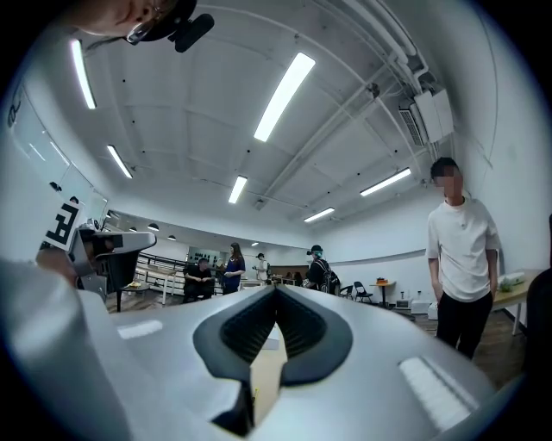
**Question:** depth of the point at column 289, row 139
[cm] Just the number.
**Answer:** 256.0

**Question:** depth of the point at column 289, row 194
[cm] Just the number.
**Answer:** 434.1

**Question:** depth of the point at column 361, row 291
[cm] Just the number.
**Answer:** 360.8

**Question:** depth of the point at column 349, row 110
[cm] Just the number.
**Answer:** 172.1

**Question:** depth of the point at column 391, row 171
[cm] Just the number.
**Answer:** 272.3

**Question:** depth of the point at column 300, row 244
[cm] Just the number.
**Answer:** 605.0

